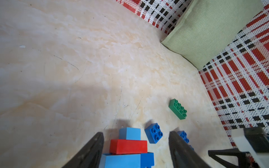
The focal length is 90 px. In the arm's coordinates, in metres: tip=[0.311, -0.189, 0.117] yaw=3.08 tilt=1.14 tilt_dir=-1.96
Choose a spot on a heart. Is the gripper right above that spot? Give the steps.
Heart: pixel (128, 146)
Spot straight below the gripper: (102, 141)
Offset right in the image ~ 0.036 m
Offset up in the image ~ -0.007 m
Image right, in the arm's axes = (cos(yaw), sin(yaw)) = (cos(3.08), sin(3.08)) = (-0.998, 0.062)
Image up, in the arm's axes = (-sin(yaw), cos(yaw)) = (-0.062, -0.998)
Move = offset right * image right + offset up * image up = 0.036 * (-0.998, 0.062) + (-0.007) * (-0.062, -0.998) = (-0.035, 0.009) m
Target = tip + move = (0.311, -0.189) + (-0.035, 0.009) = (0.276, -0.180) m
Length of the move = sqrt((-0.035)**2 + 0.009**2) = 0.036 m
Lined up (within 0.02 m)? 0.036 >= 0.02, so no
